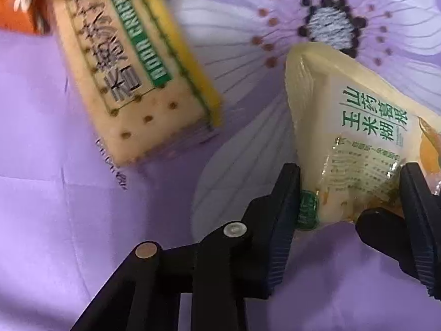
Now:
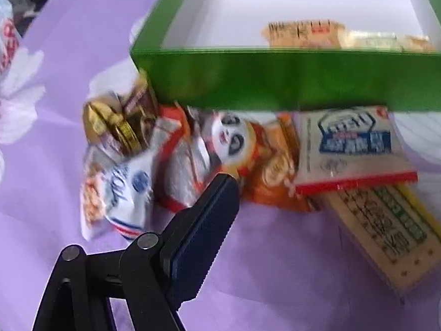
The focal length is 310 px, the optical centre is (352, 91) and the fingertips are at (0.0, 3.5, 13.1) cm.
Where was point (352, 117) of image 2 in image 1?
out of view
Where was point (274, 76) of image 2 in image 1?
out of view
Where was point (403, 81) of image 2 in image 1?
out of view
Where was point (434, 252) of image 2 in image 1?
[179, 106]
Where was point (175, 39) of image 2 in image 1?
out of view
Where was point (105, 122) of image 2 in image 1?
out of view
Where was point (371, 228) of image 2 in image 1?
[93, 56]
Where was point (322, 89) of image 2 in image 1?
out of view
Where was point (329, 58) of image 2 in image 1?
out of view
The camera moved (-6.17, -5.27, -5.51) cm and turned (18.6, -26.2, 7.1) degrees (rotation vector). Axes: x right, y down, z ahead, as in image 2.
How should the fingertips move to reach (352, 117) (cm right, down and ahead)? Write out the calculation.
In image 1: out of view, so can't triangulate
Depth: about 22.6 cm
Right of the camera = (x - centre x) * depth / focal length = (352 - 352) * 22.6 / 310 = 0.0 cm
Down from the camera = (y - centre y) * depth / focal length = (117 - 91) * 22.6 / 310 = 1.9 cm
From the fingertips = (right, down, depth) - fingertips = (0.0, 1.9, 22.6) - (0.0, 3.5, 13.1) = (0.0, -1.6, 9.5) cm
Would the fingertips close on that exact spot? no
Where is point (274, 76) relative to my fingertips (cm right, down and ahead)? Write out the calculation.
In image 1: out of view, so can't triangulate
Depth: about 21.3 cm
Right of the camera = (x - centre x) * depth / focal length = (274 - 352) * 21.3 / 310 = -5.4 cm
Down from the camera = (y - centre y) * depth / focal length = (76 - 91) * 21.3 / 310 = -1.0 cm
From the fingertips = (right, down, depth) - fingertips = (-5.4, -1.0, 21.3) - (0.0, 3.5, 13.1) = (-5.4, -4.5, 8.2) cm
Would the fingertips close on that exact spot? no
